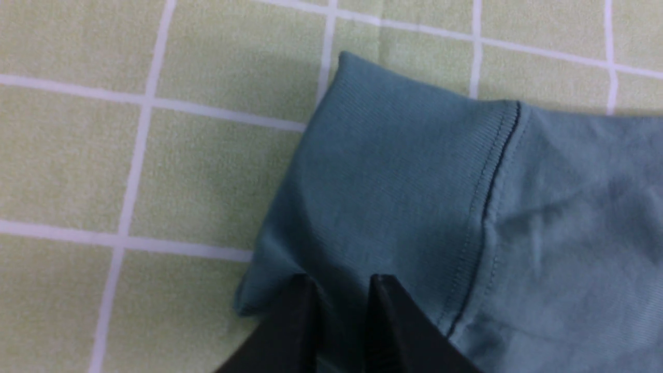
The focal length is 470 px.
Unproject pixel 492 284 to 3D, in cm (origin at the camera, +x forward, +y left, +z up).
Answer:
(12.7, -4.3, -2.5)

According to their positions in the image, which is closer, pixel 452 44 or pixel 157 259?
pixel 157 259

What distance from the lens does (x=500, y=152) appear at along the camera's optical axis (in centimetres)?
13.3

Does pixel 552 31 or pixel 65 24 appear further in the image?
pixel 552 31

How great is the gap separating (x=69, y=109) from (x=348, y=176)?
0.250ft

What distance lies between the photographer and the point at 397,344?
8.3 centimetres

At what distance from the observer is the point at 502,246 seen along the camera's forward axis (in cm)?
13.0

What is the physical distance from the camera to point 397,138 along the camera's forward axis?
13.2 centimetres

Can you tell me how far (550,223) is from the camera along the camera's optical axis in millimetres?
135

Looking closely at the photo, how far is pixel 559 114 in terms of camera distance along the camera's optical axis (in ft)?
0.464

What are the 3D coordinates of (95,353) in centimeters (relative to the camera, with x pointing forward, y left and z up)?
(11.4, 5.8, -3.9)

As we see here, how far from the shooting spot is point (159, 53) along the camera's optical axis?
0.131 meters

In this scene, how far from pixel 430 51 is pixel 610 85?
0.062m

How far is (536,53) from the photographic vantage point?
15.2 cm

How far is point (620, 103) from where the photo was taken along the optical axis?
15.3cm

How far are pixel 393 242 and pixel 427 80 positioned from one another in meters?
0.053

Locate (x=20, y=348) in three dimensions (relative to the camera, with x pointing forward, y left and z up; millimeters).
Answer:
(112, 75, -37)

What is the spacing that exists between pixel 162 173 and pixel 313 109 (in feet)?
0.149

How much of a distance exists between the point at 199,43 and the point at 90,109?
0.035m

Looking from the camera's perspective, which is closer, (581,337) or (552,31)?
(581,337)

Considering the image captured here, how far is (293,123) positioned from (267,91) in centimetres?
1.2
